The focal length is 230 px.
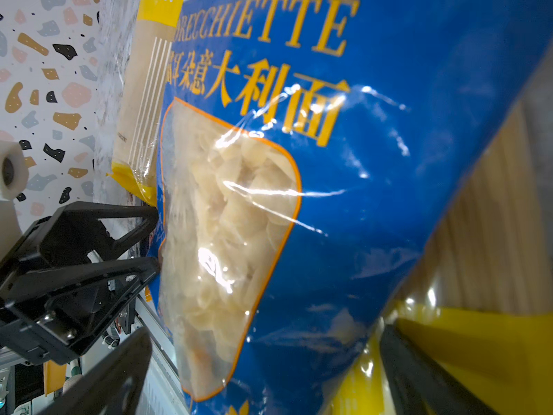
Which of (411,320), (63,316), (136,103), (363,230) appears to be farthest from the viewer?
(136,103)

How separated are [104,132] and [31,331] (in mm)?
468

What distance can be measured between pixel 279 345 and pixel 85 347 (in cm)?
17.1

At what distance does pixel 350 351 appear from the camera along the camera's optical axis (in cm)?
8.6

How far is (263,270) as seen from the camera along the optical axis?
7.8 centimetres

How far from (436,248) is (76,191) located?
2.566ft

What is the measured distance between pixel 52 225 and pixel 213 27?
0.205 meters

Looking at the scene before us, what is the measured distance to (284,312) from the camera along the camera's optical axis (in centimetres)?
7.8

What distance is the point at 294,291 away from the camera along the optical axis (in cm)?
7.5

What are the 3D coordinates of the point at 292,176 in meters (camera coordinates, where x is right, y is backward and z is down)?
(0.005, -0.070, -0.009)

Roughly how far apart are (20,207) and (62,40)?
0.385 m

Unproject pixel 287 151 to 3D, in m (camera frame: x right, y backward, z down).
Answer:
(0.003, -0.070, -0.016)

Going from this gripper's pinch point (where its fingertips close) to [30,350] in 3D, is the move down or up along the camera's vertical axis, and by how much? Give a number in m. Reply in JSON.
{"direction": "down", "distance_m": 0.043}

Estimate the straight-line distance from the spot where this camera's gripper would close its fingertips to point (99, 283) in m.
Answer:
0.132

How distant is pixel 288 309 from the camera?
78mm

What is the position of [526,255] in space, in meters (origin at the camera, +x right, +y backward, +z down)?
(0.079, -0.078, 0.014)

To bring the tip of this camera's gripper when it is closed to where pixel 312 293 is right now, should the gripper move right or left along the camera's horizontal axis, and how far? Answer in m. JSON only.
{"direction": "right", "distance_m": 0.017}

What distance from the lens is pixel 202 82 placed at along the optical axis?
9.2 cm

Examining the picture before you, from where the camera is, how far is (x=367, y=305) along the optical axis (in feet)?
0.248

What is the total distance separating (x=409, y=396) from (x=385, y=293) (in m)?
0.040

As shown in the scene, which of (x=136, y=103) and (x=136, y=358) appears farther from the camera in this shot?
(x=136, y=103)

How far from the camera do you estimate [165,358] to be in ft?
0.928

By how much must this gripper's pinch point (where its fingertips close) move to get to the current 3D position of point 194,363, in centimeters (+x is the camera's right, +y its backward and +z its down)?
(-3.0, -0.4, 1.3)

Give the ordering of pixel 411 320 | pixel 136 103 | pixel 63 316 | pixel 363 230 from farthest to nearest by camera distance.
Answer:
pixel 136 103
pixel 63 316
pixel 411 320
pixel 363 230

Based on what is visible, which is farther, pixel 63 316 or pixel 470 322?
pixel 63 316

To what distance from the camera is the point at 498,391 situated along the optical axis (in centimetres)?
7.8

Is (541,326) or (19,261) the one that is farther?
(19,261)
